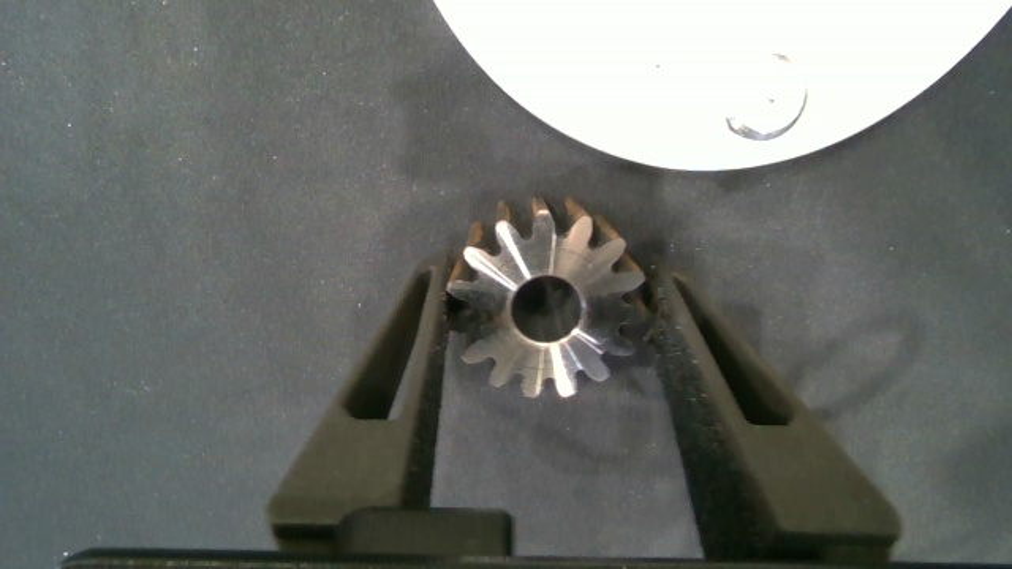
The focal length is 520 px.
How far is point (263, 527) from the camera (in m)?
0.157
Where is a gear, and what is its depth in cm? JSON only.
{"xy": [549, 261], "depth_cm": 11.3}
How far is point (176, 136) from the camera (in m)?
0.118
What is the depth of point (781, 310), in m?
0.136
